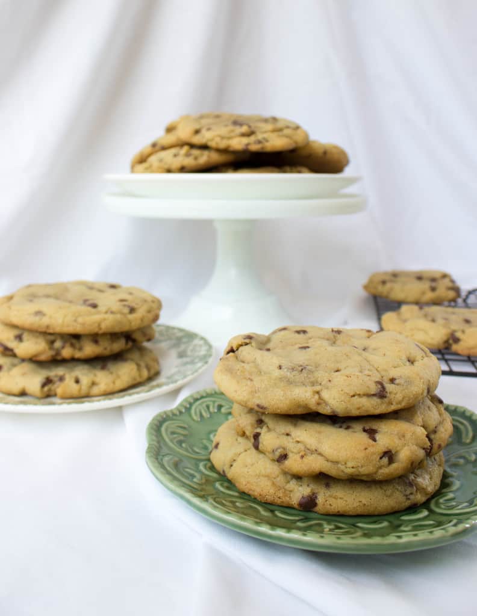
* **max dimension of the cake stand pedestal base at (233, 291):** 4.0 in
* **longest extent of the cake stand top tray at (232, 195):** 7.5 in
* **the cake stand pedestal base at (233, 291) z-depth:** 32.3 in
* **direct distance the cake stand top tray at (232, 195)–the cake stand pedestal base at (233, 291):** 4.2 in
* **depth reading for the cake stand top tray at (232, 195):** 29.1 in
